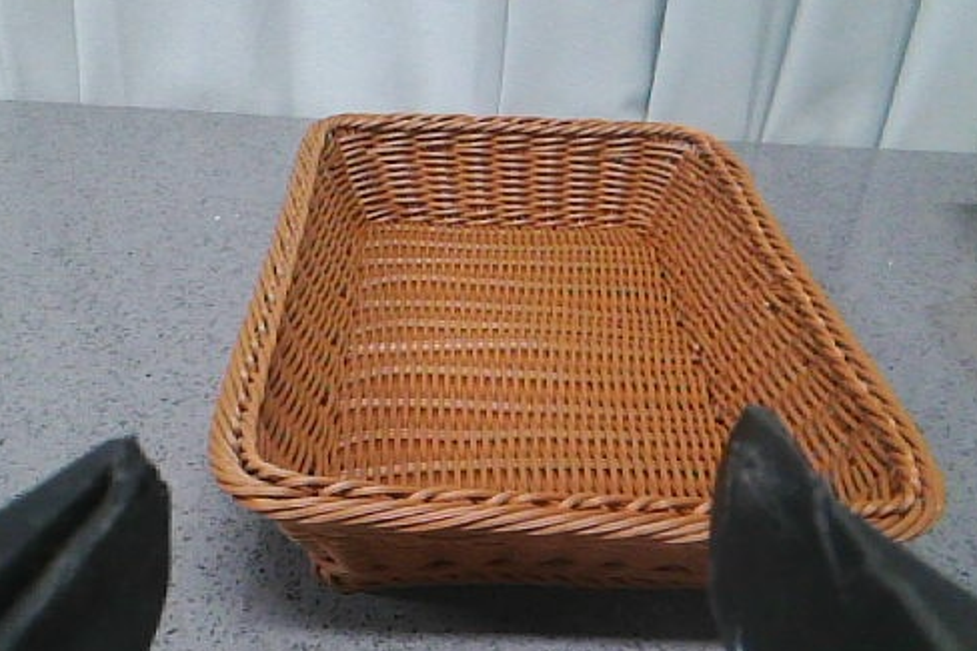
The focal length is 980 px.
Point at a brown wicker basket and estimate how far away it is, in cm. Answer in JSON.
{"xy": [515, 323], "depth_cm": 49.5}
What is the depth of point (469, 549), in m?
0.319
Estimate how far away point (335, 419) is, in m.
0.417
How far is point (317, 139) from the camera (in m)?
0.542
